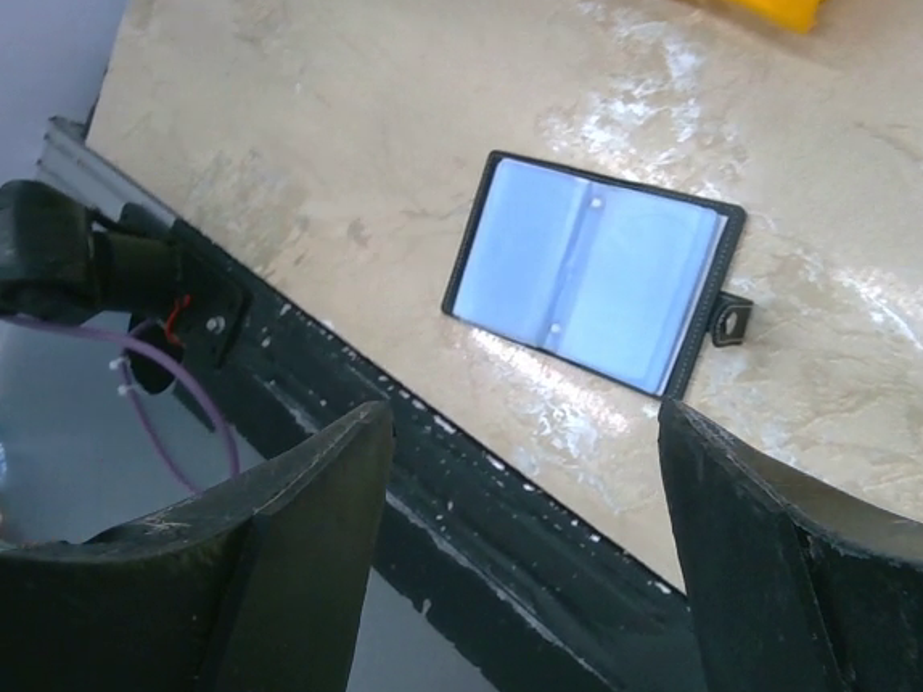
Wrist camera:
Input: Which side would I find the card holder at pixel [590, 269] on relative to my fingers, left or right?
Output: Right.
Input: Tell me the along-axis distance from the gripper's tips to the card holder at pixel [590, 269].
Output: ~165 millimetres.
